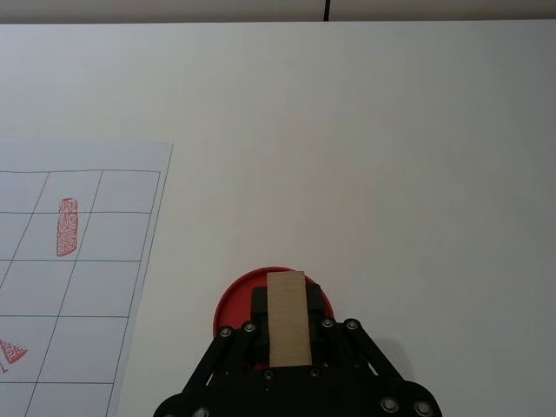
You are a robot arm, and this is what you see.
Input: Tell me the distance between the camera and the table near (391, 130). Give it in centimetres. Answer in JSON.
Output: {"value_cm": 26.3}
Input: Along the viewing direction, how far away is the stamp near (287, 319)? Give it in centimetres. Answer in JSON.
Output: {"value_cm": 15.7}
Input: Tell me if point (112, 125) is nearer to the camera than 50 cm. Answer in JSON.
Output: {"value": true}
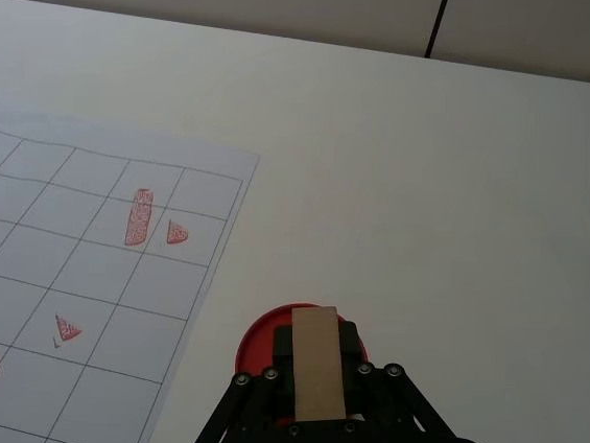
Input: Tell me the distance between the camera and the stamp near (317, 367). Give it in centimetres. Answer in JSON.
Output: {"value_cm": 15.2}
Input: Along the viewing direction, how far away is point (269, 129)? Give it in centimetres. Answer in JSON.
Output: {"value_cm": 30.4}
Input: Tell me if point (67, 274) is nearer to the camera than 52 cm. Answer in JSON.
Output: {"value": true}
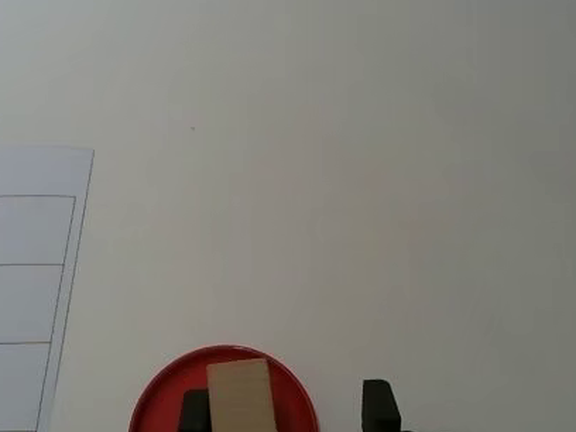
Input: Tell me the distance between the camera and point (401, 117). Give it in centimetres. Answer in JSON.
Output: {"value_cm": 27.1}
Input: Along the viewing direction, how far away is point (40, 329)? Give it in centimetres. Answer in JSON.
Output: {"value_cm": 21.8}
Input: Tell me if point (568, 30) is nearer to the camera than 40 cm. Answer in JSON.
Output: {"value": true}
